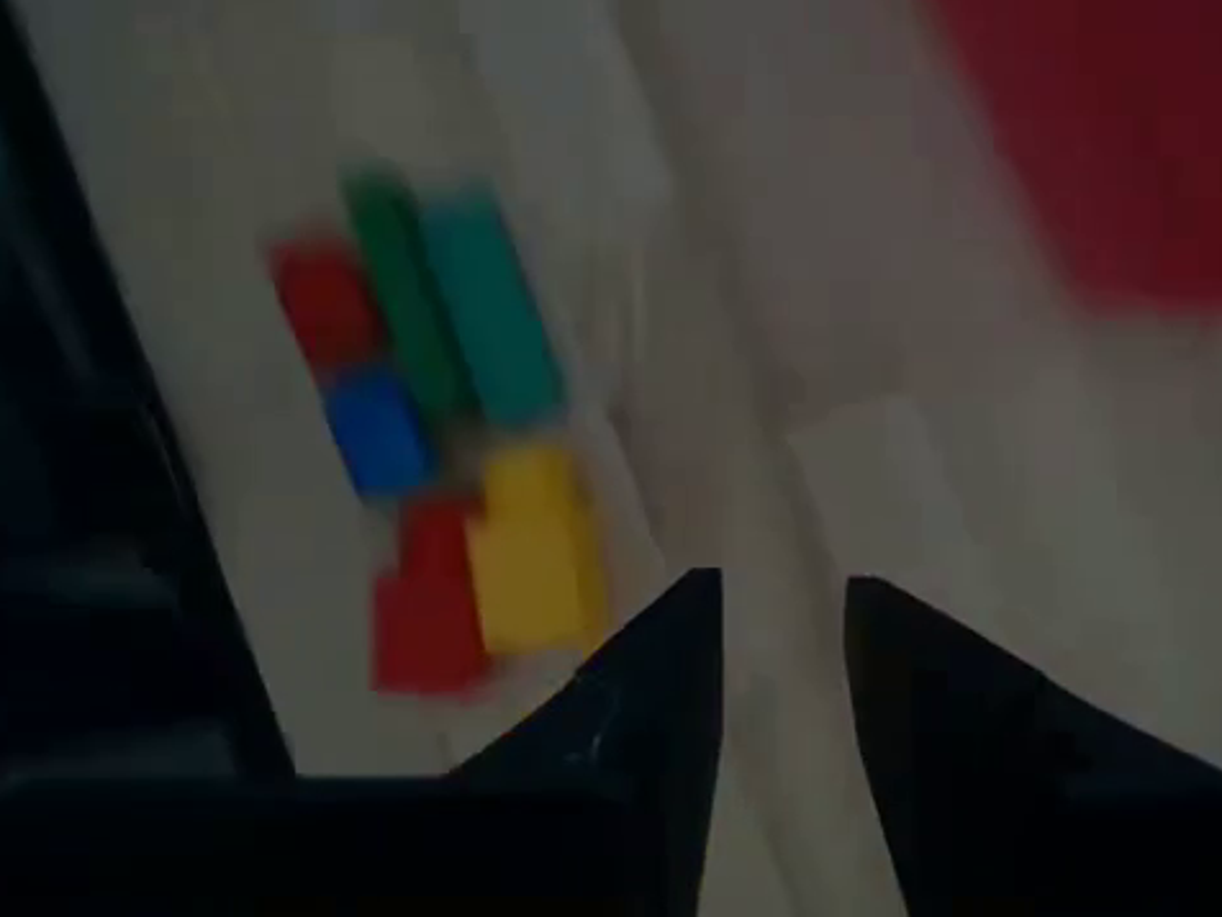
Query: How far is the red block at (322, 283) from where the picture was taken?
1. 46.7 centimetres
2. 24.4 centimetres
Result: 2. 24.4 centimetres
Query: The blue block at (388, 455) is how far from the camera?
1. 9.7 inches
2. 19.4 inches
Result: 1. 9.7 inches
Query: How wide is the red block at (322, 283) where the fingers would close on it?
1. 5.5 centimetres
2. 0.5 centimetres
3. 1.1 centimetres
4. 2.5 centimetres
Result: 4. 2.5 centimetres
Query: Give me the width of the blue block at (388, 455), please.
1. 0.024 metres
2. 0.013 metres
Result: 1. 0.024 metres
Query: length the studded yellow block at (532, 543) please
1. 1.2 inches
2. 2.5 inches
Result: 2. 2.5 inches
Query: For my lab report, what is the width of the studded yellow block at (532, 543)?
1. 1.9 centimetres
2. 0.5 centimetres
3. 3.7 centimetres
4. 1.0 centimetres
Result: 3. 3.7 centimetres
